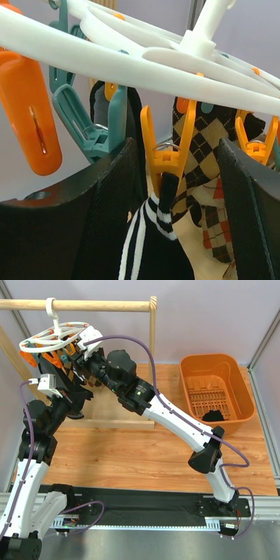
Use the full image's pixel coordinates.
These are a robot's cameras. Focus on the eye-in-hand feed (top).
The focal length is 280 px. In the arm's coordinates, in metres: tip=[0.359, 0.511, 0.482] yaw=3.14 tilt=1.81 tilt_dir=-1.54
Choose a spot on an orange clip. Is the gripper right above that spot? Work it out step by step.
Orange clip: pixel (166, 161)
Going straight down, the gripper lands at: (176, 149)
Offset right in the picture ≈ -0.005 m
Offset up in the picture ≈ -0.005 m
Picture right, in the arm's axes = (cos(yaw), sin(yaw)) = (cos(3.14), sin(3.14)) = (-1.000, 0.002)
Picture up, in the arm's axes = (-sin(yaw), cos(yaw)) = (-0.002, -1.000)
Move = offset right * picture right + offset up * picture up = -0.005 * (-1.000, 0.002) + (-0.005) * (-0.002, -1.000) = (0.005, 0.005) m
Target = tip + move = (0.359, 0.511) + (0.005, 0.005) = (0.364, 0.516) m
Distance to move = sqrt(0.005^2 + 0.005^2) = 0.007 m
Lined up (within 0.02 m)? 0.007 < 0.02, so yes
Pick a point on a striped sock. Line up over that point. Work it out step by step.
Striped sock: pixel (153, 238)
Going straight down, the gripper lands at: (176, 149)
Offset right in the picture ≈ -0.007 m
Offset up in the picture ≈ -0.025 m
Picture right, in the arm's axes = (cos(yaw), sin(yaw)) = (cos(3.14), sin(3.14)) = (-1.000, 0.002)
Picture up, in the arm's axes = (-sin(yaw), cos(yaw)) = (-0.002, -1.000)
Move = offset right * picture right + offset up * picture up = -0.007 * (-1.000, 0.002) + (-0.025) * (-0.002, -1.000) = (0.007, 0.025) m
Target = tip + move = (0.359, 0.511) + (0.007, 0.025) = (0.366, 0.536) m
Distance to move = sqrt(0.007^2 + 0.025^2) = 0.026 m
Lined up already (within 0.02 m)? 0.026 >= 0.02, so no
